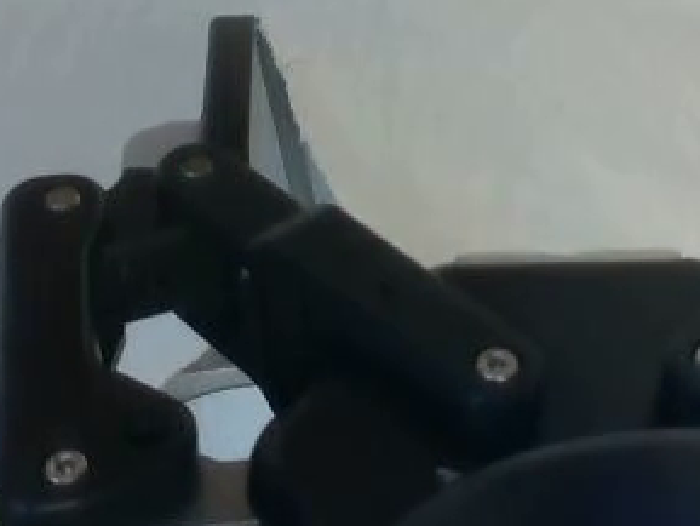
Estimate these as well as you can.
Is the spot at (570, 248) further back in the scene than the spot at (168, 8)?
Yes
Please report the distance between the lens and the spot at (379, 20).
50.6 cm
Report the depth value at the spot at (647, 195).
56.9 cm
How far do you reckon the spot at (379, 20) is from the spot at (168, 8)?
7.2 cm
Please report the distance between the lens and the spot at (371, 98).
53.0 cm
